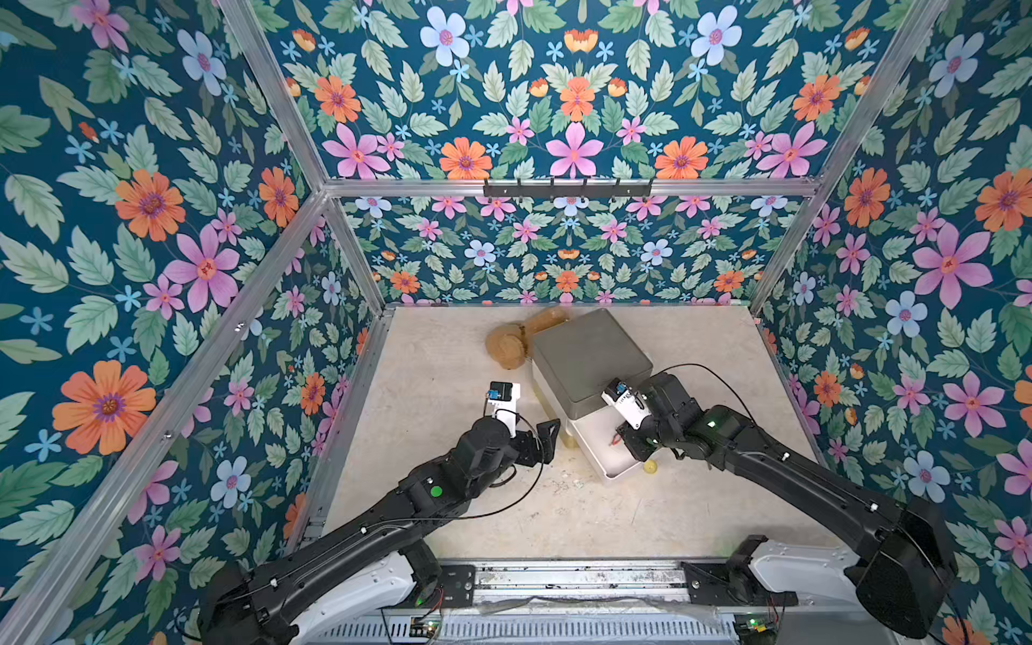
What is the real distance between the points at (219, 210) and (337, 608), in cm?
67.0
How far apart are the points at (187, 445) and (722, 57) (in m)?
1.162
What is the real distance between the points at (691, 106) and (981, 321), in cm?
63.3
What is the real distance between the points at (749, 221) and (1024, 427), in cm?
67.2
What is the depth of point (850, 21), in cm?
71.5
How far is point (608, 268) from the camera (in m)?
1.166
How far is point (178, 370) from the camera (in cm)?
60.0
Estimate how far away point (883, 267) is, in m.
0.799
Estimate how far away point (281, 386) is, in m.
0.844
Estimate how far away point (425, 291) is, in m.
1.224
